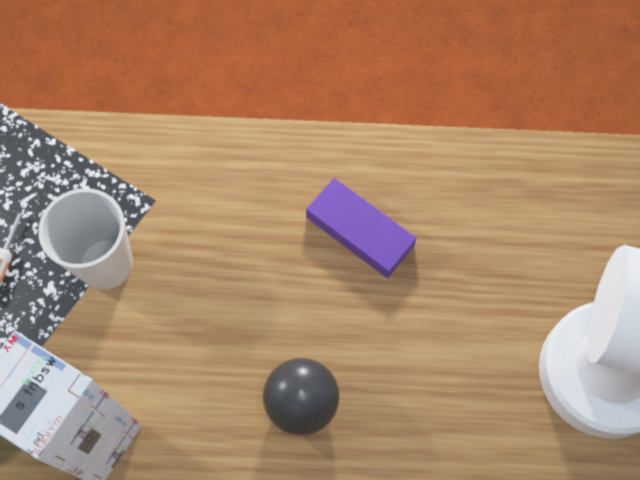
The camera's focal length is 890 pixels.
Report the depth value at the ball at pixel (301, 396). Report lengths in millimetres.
743 mm.
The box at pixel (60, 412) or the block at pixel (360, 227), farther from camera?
The block.
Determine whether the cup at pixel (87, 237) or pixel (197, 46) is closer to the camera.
The cup at pixel (87, 237).
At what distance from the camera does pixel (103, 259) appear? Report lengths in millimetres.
756 mm.
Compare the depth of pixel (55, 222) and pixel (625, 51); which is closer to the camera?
Pixel (55, 222).
